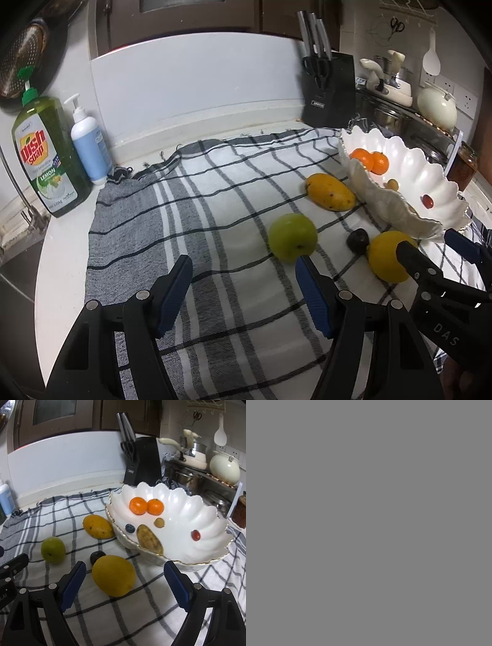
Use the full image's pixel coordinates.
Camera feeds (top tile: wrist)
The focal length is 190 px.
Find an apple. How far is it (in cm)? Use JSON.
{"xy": [292, 237], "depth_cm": 16.3}
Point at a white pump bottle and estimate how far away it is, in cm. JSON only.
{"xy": [89, 148], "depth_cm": 24.1}
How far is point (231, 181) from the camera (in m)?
0.285
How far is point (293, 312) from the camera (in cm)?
14.9
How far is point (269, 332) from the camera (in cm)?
13.6
